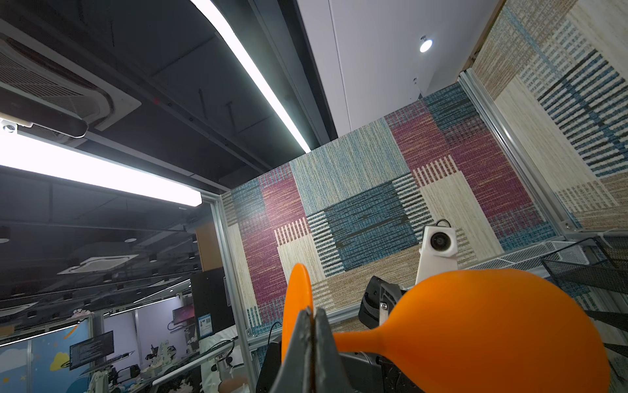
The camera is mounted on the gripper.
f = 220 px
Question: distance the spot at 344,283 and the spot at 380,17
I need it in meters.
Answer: 1.944 meters.

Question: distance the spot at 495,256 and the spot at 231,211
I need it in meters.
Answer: 0.910 meters.

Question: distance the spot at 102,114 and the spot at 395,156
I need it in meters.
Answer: 2.164 meters.

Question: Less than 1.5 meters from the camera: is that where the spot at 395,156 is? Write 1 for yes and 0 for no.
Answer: 1

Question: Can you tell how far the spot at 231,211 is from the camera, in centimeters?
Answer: 89.2 centimeters.

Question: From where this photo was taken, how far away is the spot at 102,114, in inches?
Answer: 66.9 inches.

